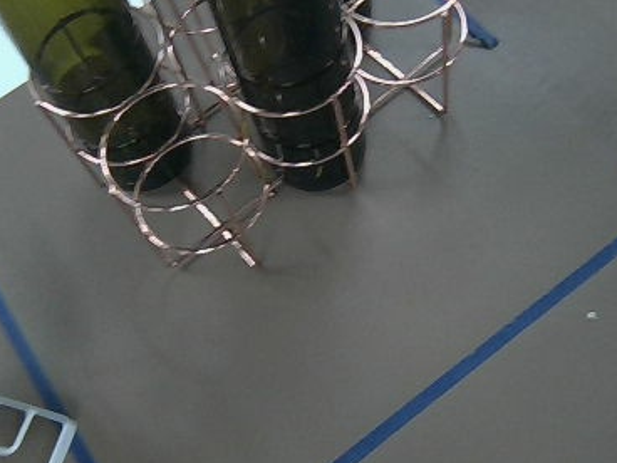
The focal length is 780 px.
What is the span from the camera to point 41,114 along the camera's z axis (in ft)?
2.034

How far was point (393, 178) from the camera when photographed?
1.811 ft

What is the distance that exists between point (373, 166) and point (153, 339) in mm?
194

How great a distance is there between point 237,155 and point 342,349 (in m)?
0.169

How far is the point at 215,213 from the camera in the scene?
21.98 inches

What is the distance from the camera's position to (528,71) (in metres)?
0.573

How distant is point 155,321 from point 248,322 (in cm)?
6.5

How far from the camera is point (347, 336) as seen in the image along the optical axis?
1.663 feet

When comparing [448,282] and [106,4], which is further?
[448,282]

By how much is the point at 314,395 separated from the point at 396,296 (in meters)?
0.085

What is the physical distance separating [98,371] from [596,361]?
322 mm

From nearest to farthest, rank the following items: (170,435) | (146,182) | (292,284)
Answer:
(170,435), (292,284), (146,182)

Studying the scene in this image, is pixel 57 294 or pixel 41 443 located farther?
pixel 57 294

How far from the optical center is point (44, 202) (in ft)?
1.919

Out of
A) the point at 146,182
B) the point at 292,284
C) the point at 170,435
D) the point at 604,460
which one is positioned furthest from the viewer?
the point at 146,182

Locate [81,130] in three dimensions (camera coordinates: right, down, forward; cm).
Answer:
(-14.6, -6.5, 51.2)

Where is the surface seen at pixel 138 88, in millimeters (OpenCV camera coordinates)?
(-107, -91, 502)

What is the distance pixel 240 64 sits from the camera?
45.2 cm

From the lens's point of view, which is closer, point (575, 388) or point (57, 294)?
point (575, 388)

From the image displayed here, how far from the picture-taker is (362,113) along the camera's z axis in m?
0.526

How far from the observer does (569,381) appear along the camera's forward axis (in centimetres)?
47.5

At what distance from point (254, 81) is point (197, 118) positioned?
0.417 feet

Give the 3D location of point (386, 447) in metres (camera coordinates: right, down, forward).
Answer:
(0.048, 0.133, 0.475)
